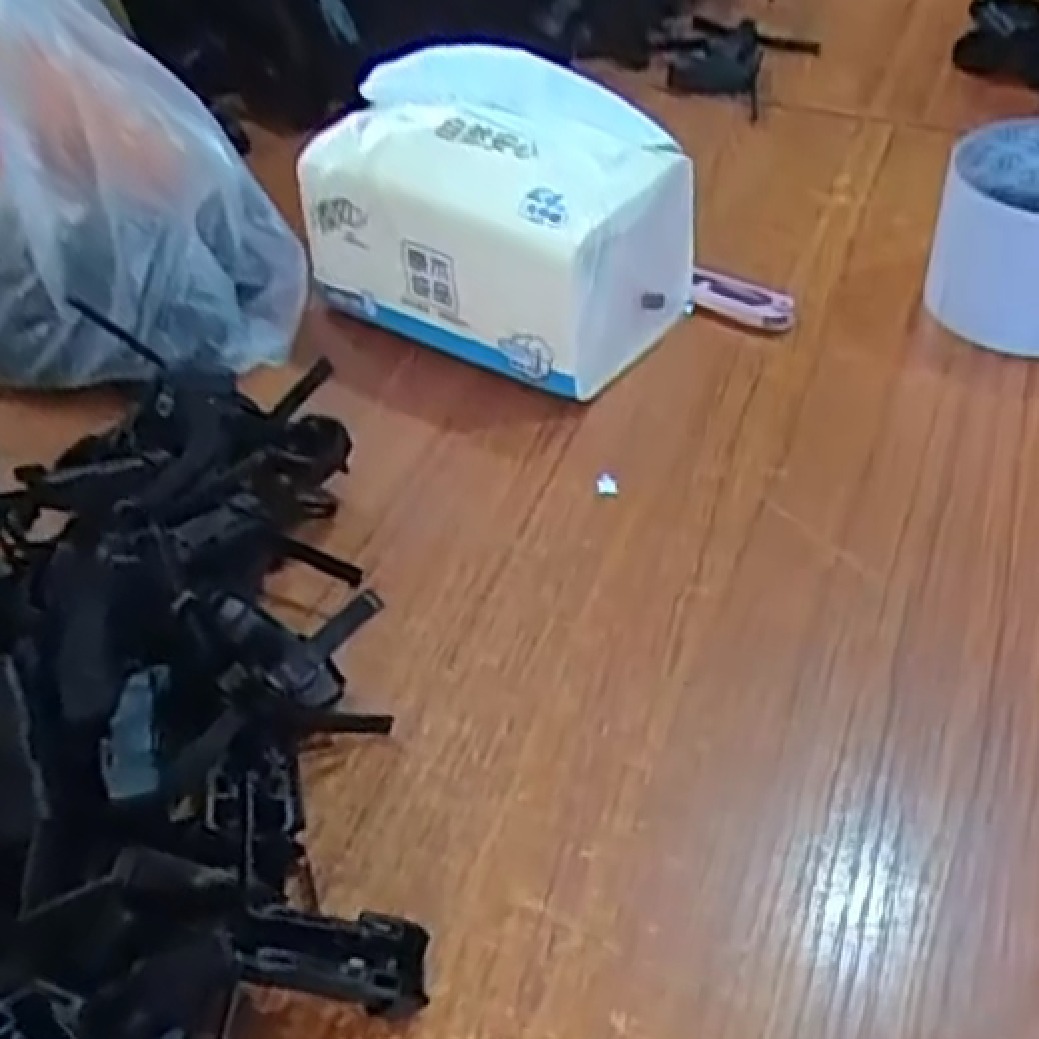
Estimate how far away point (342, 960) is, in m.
0.283
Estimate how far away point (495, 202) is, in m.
0.445
